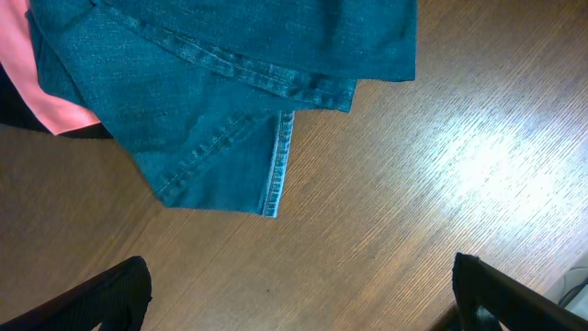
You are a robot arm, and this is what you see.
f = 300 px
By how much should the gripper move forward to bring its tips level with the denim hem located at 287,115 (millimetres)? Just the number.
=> 198
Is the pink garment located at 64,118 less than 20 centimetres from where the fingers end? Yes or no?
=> No.
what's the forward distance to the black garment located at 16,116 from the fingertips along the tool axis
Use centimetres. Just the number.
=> 16
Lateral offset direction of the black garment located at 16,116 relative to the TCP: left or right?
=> left
